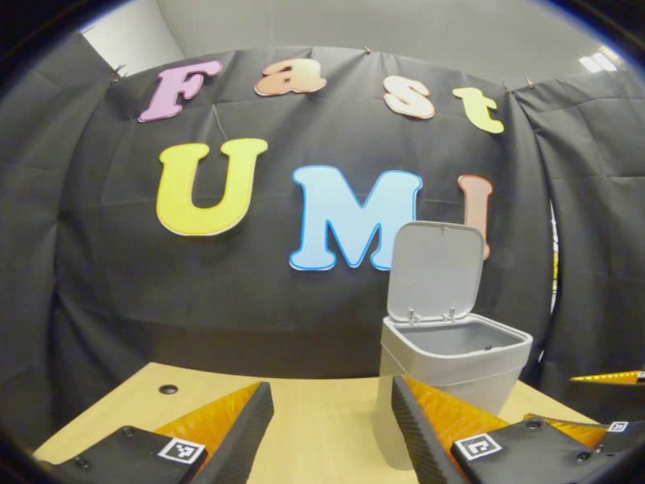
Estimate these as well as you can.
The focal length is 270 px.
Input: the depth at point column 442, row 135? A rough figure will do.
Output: roughly 79 centimetres
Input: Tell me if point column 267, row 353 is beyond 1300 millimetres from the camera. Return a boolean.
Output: false
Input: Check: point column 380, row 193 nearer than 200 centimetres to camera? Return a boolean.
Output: true
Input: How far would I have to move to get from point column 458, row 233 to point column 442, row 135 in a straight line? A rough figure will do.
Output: roughly 52 centimetres
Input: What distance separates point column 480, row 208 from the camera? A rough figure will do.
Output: roughly 74 centimetres
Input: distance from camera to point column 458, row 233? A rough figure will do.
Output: roughly 50 centimetres
